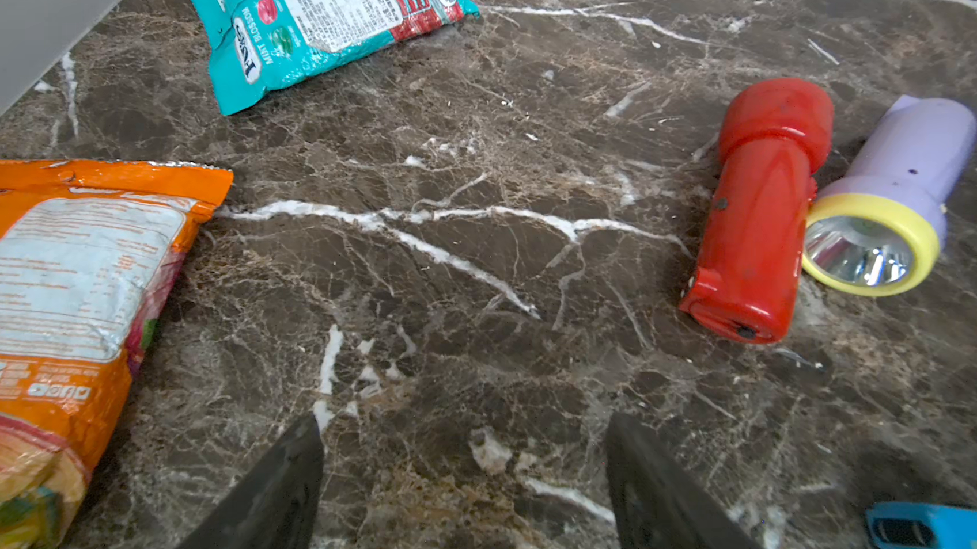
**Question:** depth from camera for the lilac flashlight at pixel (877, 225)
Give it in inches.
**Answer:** 6.4 in

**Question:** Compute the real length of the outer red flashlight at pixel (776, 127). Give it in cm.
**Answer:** 12.3 cm

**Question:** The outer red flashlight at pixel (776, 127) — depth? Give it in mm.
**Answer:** 182 mm

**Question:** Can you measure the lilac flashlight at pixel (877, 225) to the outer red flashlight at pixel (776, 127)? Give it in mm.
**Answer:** 54 mm

